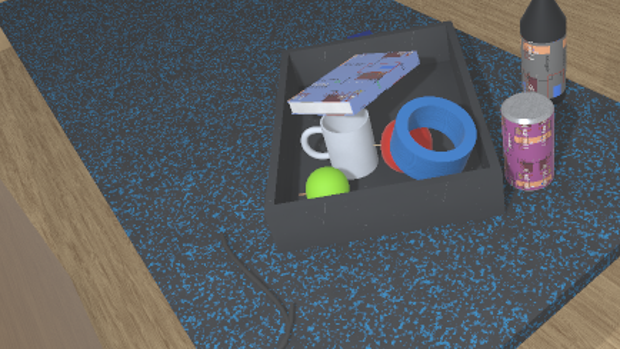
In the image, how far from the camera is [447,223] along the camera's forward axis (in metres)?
0.820

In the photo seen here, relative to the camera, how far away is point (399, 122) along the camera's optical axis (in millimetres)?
803

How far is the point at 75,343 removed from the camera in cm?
161.9

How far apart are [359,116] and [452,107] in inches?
6.14

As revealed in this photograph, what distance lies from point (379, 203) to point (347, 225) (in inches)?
2.11

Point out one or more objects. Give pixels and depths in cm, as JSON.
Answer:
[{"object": "mug", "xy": [346, 146], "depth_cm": 88.7}, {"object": "book", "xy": [353, 83], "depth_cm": 92.3}]

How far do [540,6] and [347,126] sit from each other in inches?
13.00

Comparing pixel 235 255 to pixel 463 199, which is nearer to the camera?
pixel 463 199

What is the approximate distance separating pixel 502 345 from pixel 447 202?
191mm

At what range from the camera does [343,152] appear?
895 millimetres

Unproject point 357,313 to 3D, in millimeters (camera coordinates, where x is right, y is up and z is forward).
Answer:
(58, -161, 756)

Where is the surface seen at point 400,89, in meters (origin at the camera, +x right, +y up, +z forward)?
(0.155, 0.145, 1.067)

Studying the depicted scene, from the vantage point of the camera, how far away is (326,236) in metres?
0.838

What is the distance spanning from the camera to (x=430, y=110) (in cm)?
83.2

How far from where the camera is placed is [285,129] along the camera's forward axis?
3.157ft

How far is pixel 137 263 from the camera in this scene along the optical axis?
7.573ft
